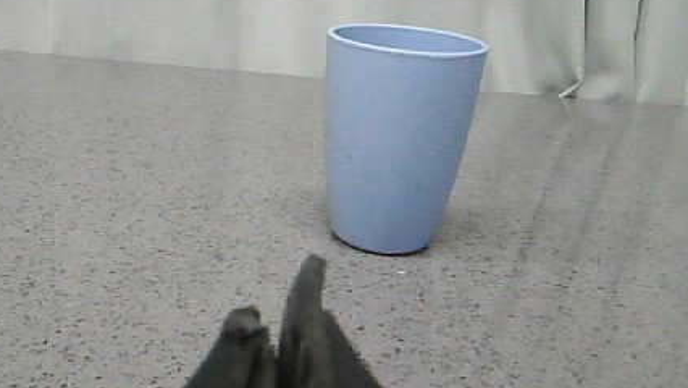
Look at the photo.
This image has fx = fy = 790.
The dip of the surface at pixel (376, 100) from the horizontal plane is 84 degrees.
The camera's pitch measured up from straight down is 70 degrees.
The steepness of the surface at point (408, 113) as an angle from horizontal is 83 degrees.
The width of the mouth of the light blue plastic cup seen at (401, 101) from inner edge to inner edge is 8 centimetres.
